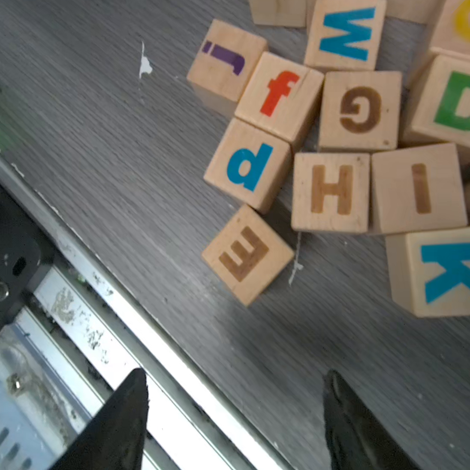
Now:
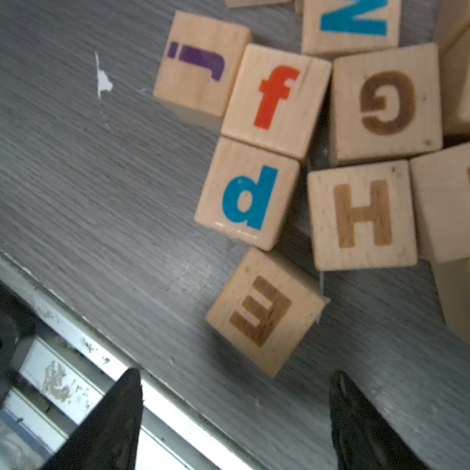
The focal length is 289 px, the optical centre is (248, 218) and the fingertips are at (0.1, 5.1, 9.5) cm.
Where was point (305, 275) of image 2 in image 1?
[283, 235]
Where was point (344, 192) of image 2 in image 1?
[320, 171]
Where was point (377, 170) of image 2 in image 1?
[346, 158]
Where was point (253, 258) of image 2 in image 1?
[244, 212]
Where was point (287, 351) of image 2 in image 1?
[260, 286]
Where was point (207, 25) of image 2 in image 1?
[235, 32]
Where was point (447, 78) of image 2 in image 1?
[411, 99]
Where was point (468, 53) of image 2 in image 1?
[424, 83]
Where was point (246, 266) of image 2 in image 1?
[238, 217]
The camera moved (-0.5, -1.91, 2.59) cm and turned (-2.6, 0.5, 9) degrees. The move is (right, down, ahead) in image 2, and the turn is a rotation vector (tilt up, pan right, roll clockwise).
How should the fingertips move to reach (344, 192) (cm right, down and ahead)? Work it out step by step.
Same point in image 1: (320, 171)
Lens distortion: small
With the camera's turn undone = (320, 171) rotated by (2.6, -0.5, -9) degrees = (309, 147)
Shift in y = 147 − 192 = -45 px
Pixels from centre = 147 − 218 = -71 px
Depth = (focal length × move down − pixels from centre × move ahead) ÷ shift = (289 × (-1.91) − (-71) × 2.59) ÷ (-45) = (-551.99 − (-183.89)) ÷ (-45) = -368.1 ÷ (-45) = 8.2 cm
Right of the camera = (x − centre x) × depth ÷ focal length = (344 − 248) × 8.2 ÷ 289 = 2.7 cm
Down from the camera = (y − centre y) × depth ÷ focal length = (192 − 218) × 8.2 ÷ 289 = -0.7 cm
From the fingertips = (right, down, depth) − fingertips = (2.7, -0.7, 8.2) − (0.1, 5.1, 9.5) = (2.6, -5.8, -1.3) cm
Between the fingers? no
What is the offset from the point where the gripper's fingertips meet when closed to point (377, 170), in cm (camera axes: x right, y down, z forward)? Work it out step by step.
Same point in image 1: (346, 158)
Lens distortion: small
With the camera's turn undone = (346, 158) rotated by (2.6, -0.5, -9) degrees = (333, 130)
Shift in x = 333 − 377 = -44 px
Pixels from centre = 333 − 248 = 85 px
Depth = (focal length × move right − pixels from centre × move ahead) ÷ shift = (289 × (-0.5) − 85 × 2.59) ÷ (-44) = (-144.5 − 220.15) ÷ (-44) = -364.65 ÷ (-44) = 8.3 cm
Right of the camera = (x − centre x) × depth ÷ focal length = (377 − 248) × 8.3 ÷ 289 = 3.7 cm
Down from the camera = (y − centre y) × depth ÷ focal length = (170 − 218) × 8.3 ÷ 289 = -1.4 cm
From the fingertips = (right, down, depth) − fingertips = (3.7, -1.4, 8.3) − (0.1, 5.1, 9.5) = (3.6, -6.5, -1.2) cm
Between the fingers? no
